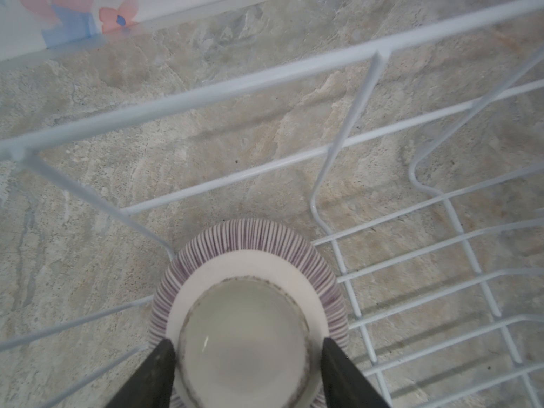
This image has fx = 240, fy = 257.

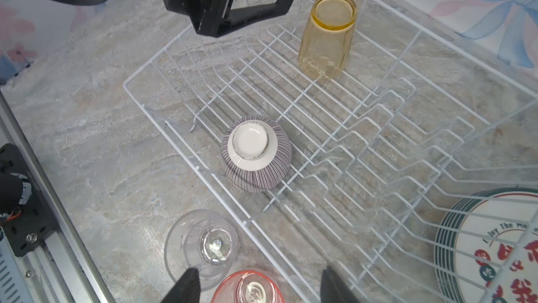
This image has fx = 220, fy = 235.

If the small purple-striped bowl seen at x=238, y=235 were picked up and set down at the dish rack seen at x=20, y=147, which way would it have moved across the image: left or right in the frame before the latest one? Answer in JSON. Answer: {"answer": "left"}
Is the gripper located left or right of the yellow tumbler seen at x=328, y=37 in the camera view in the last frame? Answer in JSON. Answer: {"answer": "left"}
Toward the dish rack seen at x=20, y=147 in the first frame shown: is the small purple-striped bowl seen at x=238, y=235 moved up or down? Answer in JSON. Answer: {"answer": "up"}
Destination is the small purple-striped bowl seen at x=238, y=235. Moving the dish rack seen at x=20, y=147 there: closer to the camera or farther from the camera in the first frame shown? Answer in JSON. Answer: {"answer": "farther"}
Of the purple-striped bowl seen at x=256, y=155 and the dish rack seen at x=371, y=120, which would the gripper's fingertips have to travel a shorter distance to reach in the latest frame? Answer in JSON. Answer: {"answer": "purple-striped bowl"}
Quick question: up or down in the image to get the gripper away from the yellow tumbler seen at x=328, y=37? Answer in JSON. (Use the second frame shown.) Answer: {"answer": "down"}
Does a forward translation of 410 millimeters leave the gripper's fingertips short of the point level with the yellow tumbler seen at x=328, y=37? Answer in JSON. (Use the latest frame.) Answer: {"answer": false}
